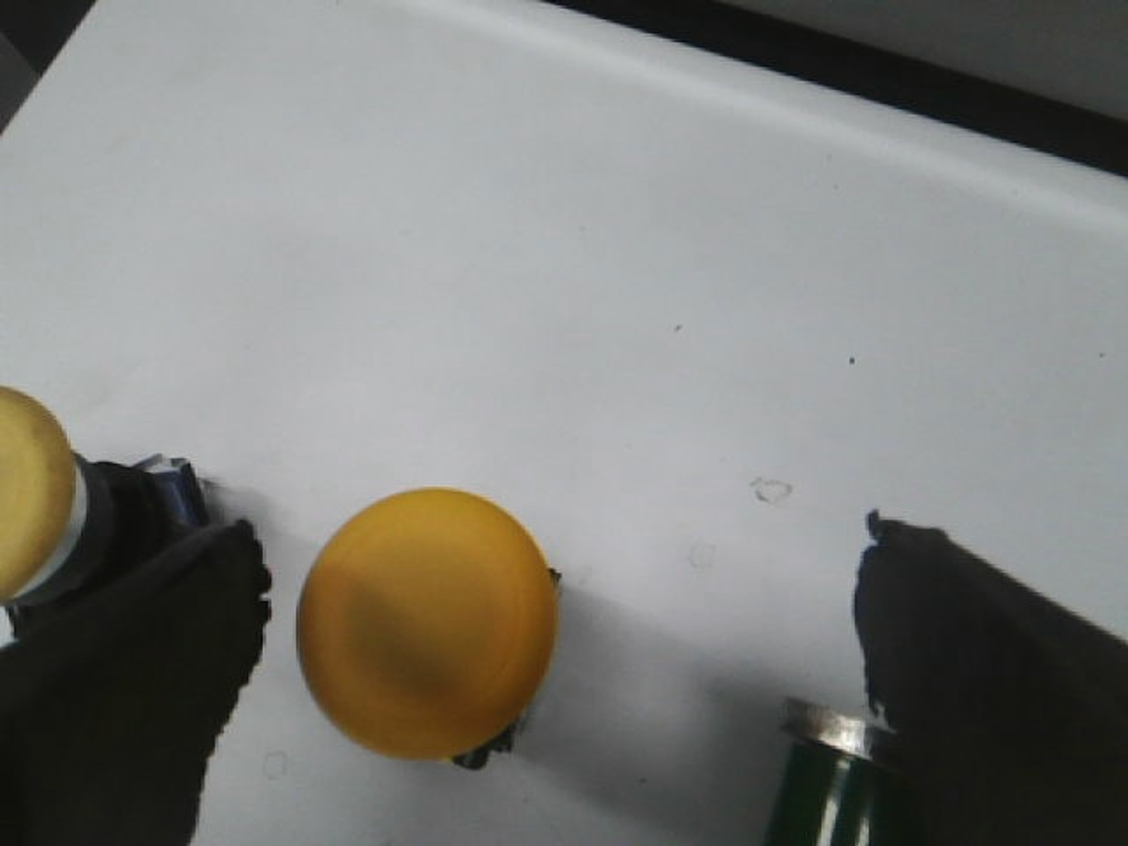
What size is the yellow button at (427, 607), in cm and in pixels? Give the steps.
Physical size ~ 3.8 cm
Endpoints: (427, 489), (427, 758)
Size in pixels = 758 - 489 = 269 px
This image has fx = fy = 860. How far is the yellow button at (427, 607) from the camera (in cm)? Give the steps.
Distance from the camera = focal length * physical size / size in pixels = 860 * 3.8 / 269 = 12.1 cm
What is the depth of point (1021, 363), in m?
0.22
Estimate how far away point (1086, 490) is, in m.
0.20
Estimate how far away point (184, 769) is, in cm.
8.4
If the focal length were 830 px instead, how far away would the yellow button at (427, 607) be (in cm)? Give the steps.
Distance from the camera = focal length * physical size / size in pixels = 830 * 3.8 / 269 = 11.7 cm
